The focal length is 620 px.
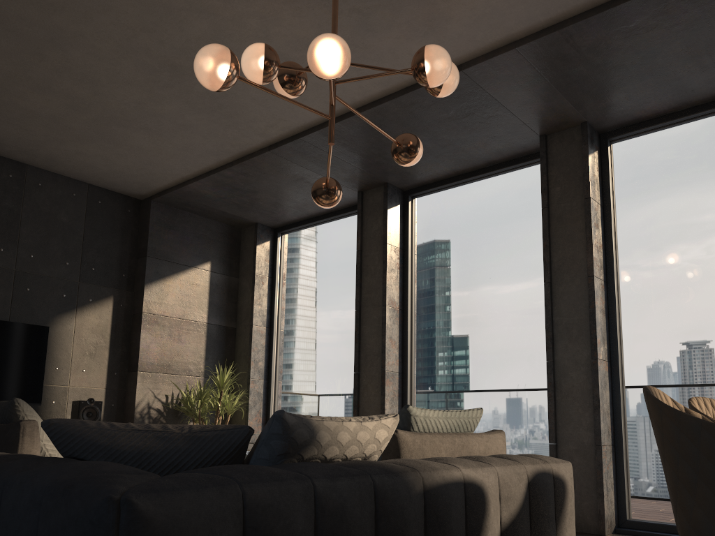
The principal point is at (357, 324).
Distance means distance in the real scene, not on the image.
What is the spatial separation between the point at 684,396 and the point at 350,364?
309 centimetres

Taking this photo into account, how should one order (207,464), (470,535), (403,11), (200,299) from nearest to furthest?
(207,464) → (470,535) → (403,11) → (200,299)

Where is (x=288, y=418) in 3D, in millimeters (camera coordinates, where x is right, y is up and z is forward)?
(-178, -241, 1579)

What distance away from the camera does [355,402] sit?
18.9 ft

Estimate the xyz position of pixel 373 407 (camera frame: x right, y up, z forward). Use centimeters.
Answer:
(15, -77, 566)

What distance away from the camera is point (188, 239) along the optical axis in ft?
22.3

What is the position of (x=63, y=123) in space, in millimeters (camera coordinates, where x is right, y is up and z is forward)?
(-2370, 1616, 4965)

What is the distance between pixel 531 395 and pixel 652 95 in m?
2.35

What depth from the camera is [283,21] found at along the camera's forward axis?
365cm

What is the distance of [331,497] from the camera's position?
4.63ft

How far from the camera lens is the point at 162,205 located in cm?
658

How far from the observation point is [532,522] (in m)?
2.14

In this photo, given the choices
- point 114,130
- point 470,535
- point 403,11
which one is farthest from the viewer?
point 114,130

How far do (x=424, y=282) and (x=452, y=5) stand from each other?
2.72 meters

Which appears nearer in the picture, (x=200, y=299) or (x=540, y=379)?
(x=540, y=379)

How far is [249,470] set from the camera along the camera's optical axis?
1.34 metres

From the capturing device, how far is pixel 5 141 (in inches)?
208

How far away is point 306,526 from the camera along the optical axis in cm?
133

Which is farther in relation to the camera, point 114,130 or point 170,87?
point 114,130

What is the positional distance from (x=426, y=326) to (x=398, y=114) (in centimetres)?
196

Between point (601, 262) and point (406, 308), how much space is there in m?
1.88

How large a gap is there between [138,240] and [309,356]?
7.19 feet

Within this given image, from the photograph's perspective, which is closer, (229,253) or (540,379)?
(540,379)
